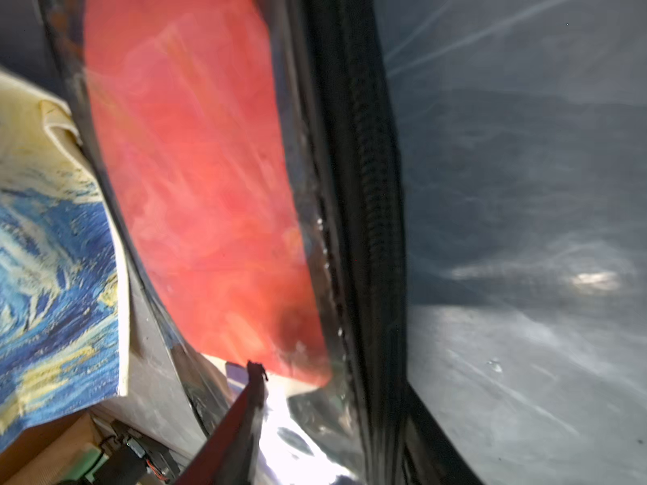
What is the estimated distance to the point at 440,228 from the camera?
0.329ft

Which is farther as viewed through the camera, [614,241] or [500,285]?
[500,285]

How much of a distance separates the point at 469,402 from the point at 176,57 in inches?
6.44

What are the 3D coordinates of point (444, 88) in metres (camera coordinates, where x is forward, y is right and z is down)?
(0.083, 0.037, -0.045)

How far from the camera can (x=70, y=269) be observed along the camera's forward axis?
0.206 m

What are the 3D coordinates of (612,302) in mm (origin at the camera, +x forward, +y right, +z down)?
(83, 90, 18)

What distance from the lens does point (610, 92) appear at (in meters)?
0.066

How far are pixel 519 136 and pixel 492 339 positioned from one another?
0.071m

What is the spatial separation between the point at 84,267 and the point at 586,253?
29.5 cm

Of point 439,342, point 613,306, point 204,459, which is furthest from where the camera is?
point 439,342

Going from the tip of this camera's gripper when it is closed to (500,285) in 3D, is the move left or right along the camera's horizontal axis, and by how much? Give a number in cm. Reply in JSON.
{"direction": "right", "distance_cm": 6.2}

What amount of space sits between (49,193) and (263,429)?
0.202 meters

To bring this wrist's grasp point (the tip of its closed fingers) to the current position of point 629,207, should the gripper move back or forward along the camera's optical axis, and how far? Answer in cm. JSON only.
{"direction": "back", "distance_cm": 2.3}

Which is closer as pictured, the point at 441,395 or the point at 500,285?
the point at 500,285

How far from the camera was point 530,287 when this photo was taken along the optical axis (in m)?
0.093

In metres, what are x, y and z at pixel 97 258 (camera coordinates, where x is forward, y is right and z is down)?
(0.218, -0.178, 0.012)

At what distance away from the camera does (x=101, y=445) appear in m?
0.524

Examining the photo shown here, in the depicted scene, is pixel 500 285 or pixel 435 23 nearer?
pixel 435 23

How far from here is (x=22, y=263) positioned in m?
0.185

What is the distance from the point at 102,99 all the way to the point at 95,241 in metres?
0.154

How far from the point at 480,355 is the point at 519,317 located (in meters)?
0.024

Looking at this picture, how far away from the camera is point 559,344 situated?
3.76 inches

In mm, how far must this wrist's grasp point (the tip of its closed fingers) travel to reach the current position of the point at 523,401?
82

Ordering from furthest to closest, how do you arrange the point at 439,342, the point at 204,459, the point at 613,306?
1. the point at 439,342
2. the point at 613,306
3. the point at 204,459

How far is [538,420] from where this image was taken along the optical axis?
11.1 centimetres

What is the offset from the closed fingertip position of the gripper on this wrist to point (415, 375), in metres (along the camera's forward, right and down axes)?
(0.037, 0.043, 0.011)

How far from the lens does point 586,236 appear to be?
8.0cm
